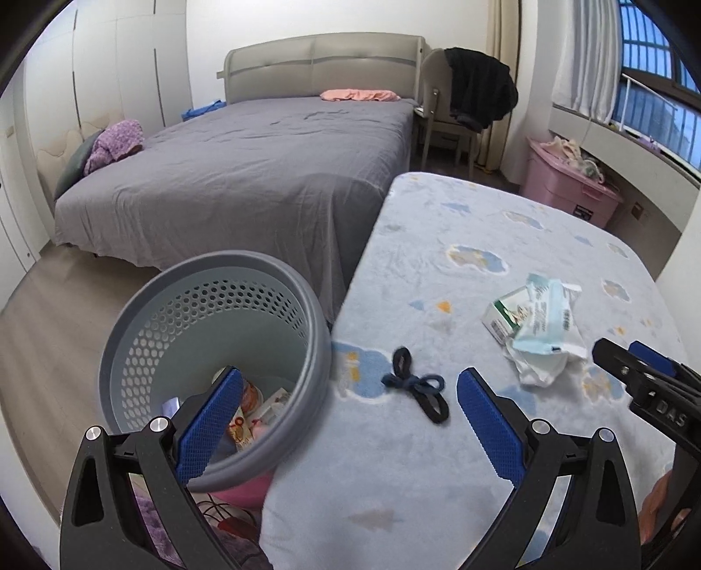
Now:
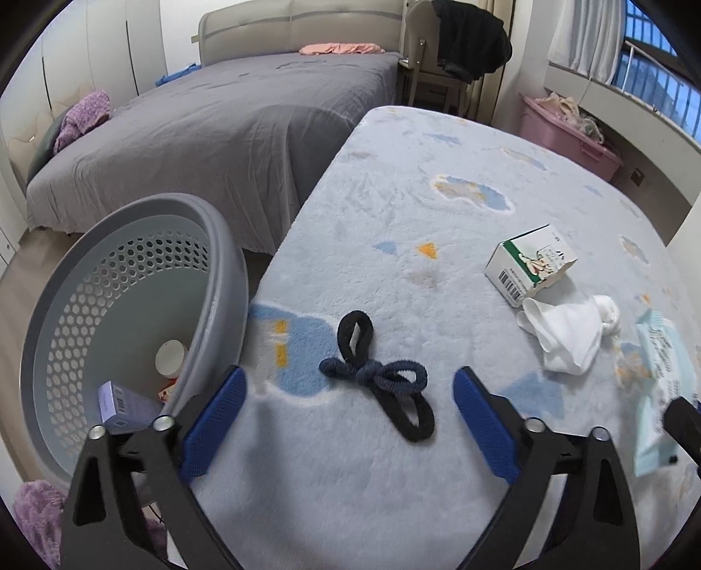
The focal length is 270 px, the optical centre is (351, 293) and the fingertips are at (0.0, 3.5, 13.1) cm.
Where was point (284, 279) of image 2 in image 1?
[351, 326]
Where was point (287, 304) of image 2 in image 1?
[355, 342]
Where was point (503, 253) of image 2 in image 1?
[493, 309]
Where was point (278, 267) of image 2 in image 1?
[346, 317]
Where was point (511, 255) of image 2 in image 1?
[498, 310]
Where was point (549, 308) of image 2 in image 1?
[524, 343]
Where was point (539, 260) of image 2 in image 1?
[519, 311]
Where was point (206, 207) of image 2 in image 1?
[288, 268]
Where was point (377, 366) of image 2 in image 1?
[415, 378]
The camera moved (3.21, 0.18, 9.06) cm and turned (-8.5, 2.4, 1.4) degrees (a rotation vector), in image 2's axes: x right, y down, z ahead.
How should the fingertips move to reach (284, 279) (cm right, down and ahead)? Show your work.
Match in image 1: (351, 326)
Lens distortion: small
Without the rotation = (351, 326) rotated by (8.5, -2.4, -1.4) degrees = (340, 286)
Shift in x = 340 - 284 = 56 px
Pixels from centre = 340 - 351 = -11 px
Depth = (focal length × move right - pixels from centre × move ahead) / shift = (270 × 3.21 - (-11) × 9.06) / 56 = (866.7 - (-99.66)) / 56 = 966.36 / 56 = 17.3 cm
Right of the camera = (x - centre x) × depth / focal length = (284 - 351) × 17.3 / 270 = -4.3 cm
Down from the camera = (y - centre y) × depth / focal length = (279 - 293) × 17.3 / 270 = -0.9 cm
Offset = (right, down, depth) - fingertips = (-4.3, -0.9, 17.3) - (0.0, 3.5, 13.1) = (-4.3, -4.4, 4.2) cm
Between the fingers? no
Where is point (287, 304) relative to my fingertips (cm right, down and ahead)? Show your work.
Match in image 1: (355, 342)
Lens distortion: small
Without the rotation = (355, 342) rotated by (8.5, -2.4, -1.4) degrees = (344, 301)
Shift in x = 344 - 287 = 57 px
Pixels from centre = 344 - 351 = -7 px
Depth = (focal length × move right - pixels from centre × move ahead) / shift = (270 × 3.21 - (-7) × 9.06) / 57 = (866.7 - (-63.42)) / 57 = 930.12 / 57 = 16.3 cm
Right of the camera = (x - centre x) × depth / focal length = (287 - 351) × 16.3 / 270 = -3.9 cm
Down from the camera = (y - centre y) × depth / focal length = (304 - 293) × 16.3 / 270 = 0.7 cm
Offset = (right, down, depth) - fingertips = (-3.9, 0.7, 16.3) - (0.0, 3.5, 13.1) = (-3.9, -2.8, 3.2) cm
Between the fingers? no
